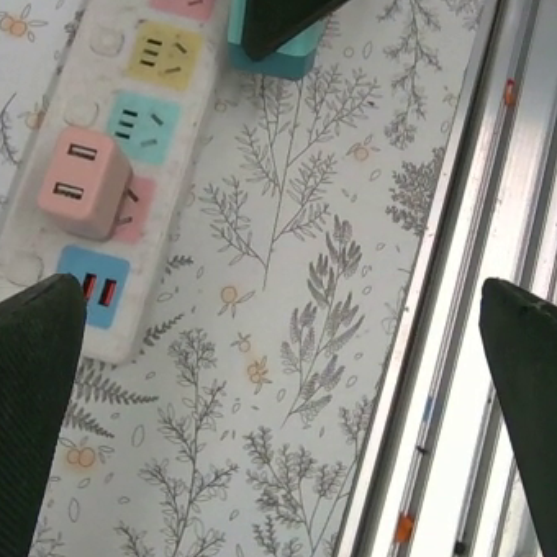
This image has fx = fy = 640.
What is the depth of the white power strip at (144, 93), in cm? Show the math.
Physical size ≈ 7.6 cm
Edges: (65, 68), (204, 112)
Size in pixels = √((204 - 65)² + (112 - 68)²) = 146 px
Depth = focal length · physical size / size in pixels = 640 · 7.6 / 146 = 33.3 cm
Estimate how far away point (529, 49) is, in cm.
38.1
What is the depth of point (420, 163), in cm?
36.1
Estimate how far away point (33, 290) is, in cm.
13.2
